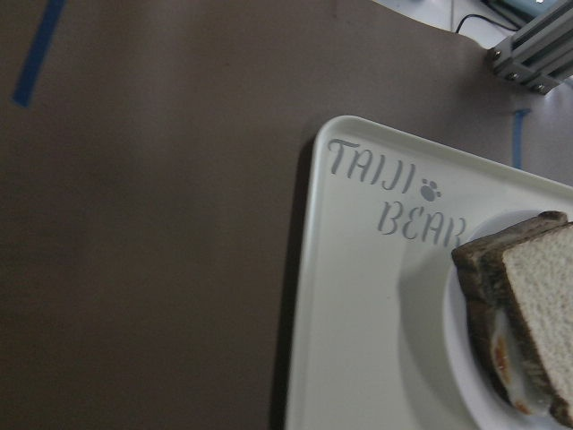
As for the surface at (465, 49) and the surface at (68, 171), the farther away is the surface at (465, 49).
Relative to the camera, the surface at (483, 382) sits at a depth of 0.32m.
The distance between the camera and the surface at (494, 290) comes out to 0.29m.
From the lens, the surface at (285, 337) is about 0.28m away.
